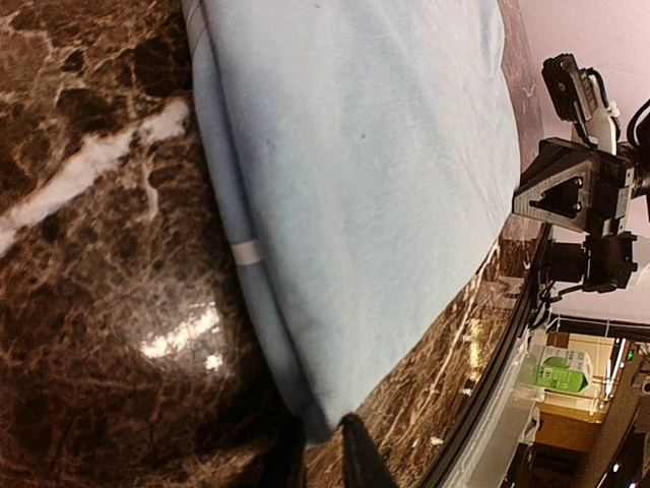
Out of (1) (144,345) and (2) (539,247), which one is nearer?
(1) (144,345)

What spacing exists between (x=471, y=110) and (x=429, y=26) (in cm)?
5.2

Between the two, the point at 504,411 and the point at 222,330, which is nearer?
the point at 222,330

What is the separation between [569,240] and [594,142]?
516 mm

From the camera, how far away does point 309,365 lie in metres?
0.083

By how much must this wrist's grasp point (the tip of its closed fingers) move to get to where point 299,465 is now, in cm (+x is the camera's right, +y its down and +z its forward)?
(-0.6, -0.5, -2.5)

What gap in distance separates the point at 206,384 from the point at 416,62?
0.131 metres

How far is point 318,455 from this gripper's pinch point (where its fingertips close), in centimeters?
2.1

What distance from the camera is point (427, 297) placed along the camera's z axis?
5.15 inches

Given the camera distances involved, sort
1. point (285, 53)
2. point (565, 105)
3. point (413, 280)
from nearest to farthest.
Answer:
point (285, 53)
point (413, 280)
point (565, 105)

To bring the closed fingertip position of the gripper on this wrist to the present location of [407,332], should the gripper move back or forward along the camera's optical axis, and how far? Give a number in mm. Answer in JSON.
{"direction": "forward", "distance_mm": 28}

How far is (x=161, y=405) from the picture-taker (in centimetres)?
6.5

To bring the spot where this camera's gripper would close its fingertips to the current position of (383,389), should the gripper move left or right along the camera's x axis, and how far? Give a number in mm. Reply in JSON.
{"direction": "right", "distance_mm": 24}

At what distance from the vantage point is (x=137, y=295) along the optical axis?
2.41 inches

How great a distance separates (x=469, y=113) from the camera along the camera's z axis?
0.519 ft

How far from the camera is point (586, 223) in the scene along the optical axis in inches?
9.11

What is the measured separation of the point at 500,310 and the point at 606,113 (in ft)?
0.635

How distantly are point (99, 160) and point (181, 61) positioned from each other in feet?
0.091

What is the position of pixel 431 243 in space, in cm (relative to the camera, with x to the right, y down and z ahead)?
(4.5, -0.1, 13.1)

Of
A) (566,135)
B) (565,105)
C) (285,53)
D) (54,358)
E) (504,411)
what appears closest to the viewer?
(54,358)

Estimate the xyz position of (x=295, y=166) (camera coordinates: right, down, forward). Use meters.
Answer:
(-0.005, -0.017, 0.075)

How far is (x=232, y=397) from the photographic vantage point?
7.8cm

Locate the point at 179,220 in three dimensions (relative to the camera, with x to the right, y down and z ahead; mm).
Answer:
(-28, -5, 67)

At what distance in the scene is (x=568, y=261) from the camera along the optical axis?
429mm

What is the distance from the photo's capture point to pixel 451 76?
0.468ft

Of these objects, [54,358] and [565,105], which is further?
[565,105]
